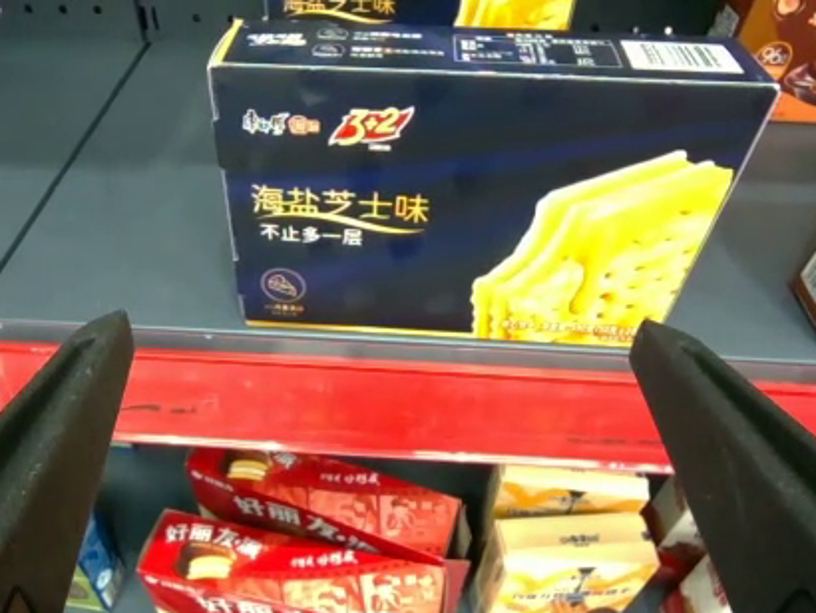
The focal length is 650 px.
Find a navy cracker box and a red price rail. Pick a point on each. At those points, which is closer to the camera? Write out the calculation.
Navy cracker box: pixel (484, 174), depth ≈ 19.5 cm
Red price rail: pixel (333, 393), depth ≈ 24.6 cm
Comparison: 19.5 < 24.6
Answer: navy cracker box
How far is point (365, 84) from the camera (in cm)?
17.9
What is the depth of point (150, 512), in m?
0.63
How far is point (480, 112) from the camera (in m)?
0.18
